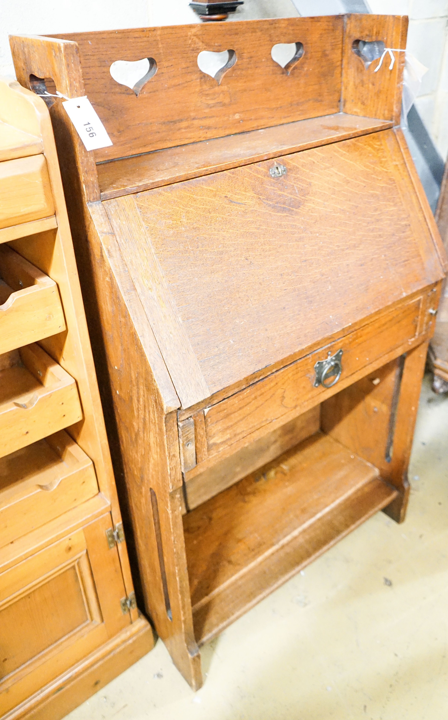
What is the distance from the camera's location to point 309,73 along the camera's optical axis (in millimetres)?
1388

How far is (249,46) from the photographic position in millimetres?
1249

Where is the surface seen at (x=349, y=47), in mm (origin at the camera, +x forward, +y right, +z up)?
(1414, 328, 819)

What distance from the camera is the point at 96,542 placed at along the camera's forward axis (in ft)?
4.09

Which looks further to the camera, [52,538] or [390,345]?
[390,345]

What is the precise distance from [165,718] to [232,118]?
4.92 ft

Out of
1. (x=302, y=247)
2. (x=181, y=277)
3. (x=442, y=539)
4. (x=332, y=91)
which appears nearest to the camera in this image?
(x=181, y=277)

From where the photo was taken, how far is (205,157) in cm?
114

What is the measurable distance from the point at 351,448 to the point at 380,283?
2.90ft

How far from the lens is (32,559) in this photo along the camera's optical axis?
1145 mm

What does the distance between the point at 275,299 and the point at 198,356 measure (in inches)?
9.0

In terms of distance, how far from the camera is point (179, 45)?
114cm

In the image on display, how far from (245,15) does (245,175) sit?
26.3 inches

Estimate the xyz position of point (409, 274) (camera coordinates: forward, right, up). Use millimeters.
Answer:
(1346, 463, 214)

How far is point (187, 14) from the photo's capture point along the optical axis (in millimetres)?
1390

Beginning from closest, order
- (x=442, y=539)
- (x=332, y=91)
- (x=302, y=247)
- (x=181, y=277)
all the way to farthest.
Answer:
(x=181, y=277)
(x=302, y=247)
(x=332, y=91)
(x=442, y=539)

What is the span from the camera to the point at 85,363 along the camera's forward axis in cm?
104

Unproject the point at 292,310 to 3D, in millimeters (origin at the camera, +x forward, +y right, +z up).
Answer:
(1123, 143, 104)

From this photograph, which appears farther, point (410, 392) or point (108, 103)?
point (410, 392)

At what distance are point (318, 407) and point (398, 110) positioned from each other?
42.0 inches

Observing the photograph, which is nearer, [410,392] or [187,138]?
[187,138]

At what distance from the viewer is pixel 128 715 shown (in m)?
1.37

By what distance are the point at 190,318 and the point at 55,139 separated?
389 mm
